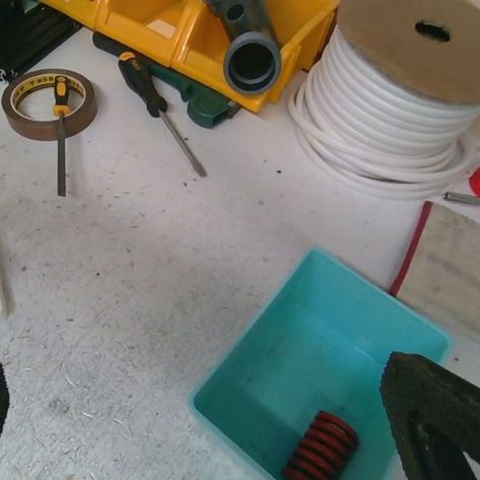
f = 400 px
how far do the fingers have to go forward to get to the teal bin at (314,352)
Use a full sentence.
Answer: Only counting the approach direction, the teal bin at (314,352) is forward of the fingertip plane by 16.9 centimeters.
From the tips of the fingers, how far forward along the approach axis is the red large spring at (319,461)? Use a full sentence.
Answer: The axial distance from the jaws to the red large spring at (319,461) is 8.7 centimeters.
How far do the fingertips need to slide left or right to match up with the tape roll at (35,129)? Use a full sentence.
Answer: Measured left/right from the fingertips, the tape roll at (35,129) sits 16.0 centimeters to the left.
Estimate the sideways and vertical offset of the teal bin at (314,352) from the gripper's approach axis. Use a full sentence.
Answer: To line the gripper up with the teal bin at (314,352) in its own frame, it should move 9.9 centimeters to the right and 14.5 centimeters down.
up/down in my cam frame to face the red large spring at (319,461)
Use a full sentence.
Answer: In my own camera frame, to point at the red large spring at (319,461) I have to go down.
